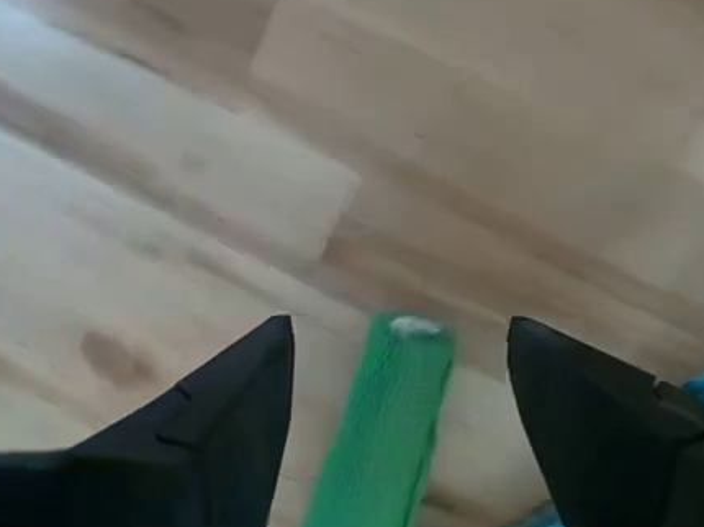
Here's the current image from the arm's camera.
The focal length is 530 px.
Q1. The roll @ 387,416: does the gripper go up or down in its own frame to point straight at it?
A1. The gripper should go down.

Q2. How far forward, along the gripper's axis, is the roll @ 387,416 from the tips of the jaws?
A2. 2.3 in in the pointing direction.

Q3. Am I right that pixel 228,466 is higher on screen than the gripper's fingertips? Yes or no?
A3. No.

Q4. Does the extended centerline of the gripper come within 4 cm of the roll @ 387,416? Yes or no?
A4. no

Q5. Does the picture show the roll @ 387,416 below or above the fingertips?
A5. The roll @ 387,416 appears below the fingertips in the picture.

